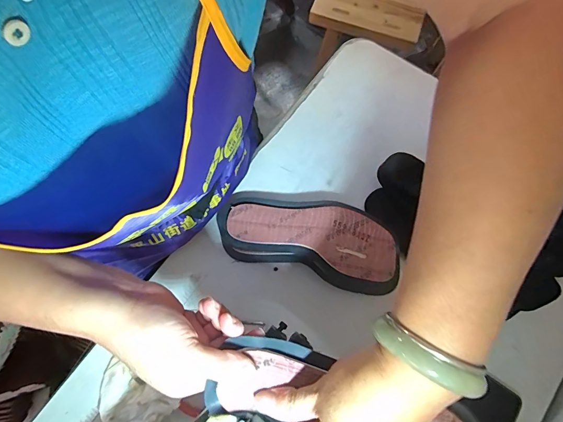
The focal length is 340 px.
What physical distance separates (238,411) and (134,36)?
270 millimetres

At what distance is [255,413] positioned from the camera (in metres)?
0.272

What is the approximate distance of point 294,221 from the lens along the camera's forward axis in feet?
1.555

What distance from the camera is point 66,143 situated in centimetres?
19.3

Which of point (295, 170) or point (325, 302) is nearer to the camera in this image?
point (325, 302)

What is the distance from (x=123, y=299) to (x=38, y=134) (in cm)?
13.1

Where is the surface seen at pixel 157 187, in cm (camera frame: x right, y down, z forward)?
(-10.2, -1.9, 28.0)

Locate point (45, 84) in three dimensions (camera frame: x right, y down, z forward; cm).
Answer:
(-11.6, -6.2, 16.8)

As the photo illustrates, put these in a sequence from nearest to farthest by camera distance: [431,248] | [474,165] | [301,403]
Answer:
1. [474,165]
2. [431,248]
3. [301,403]

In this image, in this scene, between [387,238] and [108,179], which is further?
[387,238]

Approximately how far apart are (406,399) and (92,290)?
0.225 metres

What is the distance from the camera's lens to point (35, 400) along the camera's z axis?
960 mm

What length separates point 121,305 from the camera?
24.9 cm

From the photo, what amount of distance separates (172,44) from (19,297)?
0.694 ft

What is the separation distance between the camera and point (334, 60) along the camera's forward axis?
0.588 meters

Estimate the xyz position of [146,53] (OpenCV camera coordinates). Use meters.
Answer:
(-0.069, -0.081, 0.174)

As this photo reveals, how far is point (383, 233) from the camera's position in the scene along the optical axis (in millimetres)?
469

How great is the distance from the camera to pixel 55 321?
9.64 inches

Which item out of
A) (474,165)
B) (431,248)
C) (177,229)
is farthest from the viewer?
(177,229)

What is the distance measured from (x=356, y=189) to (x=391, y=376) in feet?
1.110

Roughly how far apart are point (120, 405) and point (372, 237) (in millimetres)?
390

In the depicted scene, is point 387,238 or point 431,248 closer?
point 431,248

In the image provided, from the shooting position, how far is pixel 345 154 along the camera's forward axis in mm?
537
